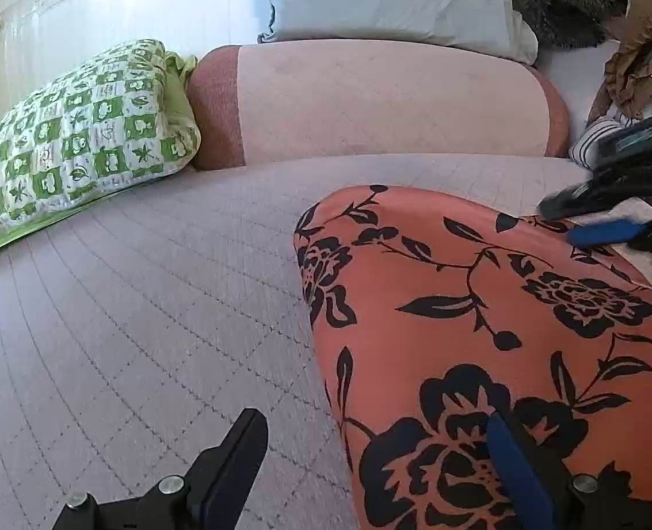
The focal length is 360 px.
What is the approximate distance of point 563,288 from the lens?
16.8 cm

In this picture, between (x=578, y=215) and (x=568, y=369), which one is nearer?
(x=568, y=369)

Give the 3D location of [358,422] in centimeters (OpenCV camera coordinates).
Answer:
(1.2, 6.2, 13.0)

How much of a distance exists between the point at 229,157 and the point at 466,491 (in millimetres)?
553

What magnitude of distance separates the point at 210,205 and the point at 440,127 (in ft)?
1.376

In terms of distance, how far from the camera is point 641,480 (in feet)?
0.220

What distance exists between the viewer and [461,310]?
16.3 centimetres

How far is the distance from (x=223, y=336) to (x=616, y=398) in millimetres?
227

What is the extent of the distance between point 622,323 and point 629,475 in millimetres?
92

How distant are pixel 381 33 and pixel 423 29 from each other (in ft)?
0.296

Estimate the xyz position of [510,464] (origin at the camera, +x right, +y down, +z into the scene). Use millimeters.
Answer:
(53, 57, 80)

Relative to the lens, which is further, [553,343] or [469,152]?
[469,152]

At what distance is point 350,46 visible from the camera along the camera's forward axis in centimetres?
55.6

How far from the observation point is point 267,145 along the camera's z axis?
0.543 metres

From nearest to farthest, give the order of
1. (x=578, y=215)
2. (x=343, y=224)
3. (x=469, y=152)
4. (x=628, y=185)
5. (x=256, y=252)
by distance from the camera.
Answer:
(x=628, y=185), (x=578, y=215), (x=343, y=224), (x=256, y=252), (x=469, y=152)

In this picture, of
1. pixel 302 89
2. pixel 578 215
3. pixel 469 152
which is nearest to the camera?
pixel 578 215

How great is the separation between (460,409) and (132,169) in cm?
45.4

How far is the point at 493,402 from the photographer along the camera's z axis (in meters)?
0.119

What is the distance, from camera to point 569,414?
4.09 inches

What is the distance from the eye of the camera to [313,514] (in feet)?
0.434

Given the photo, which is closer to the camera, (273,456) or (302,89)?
(273,456)

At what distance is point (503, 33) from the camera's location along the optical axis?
616 millimetres

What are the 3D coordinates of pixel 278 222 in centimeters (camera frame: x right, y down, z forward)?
(-4.9, -4.3, 35.6)
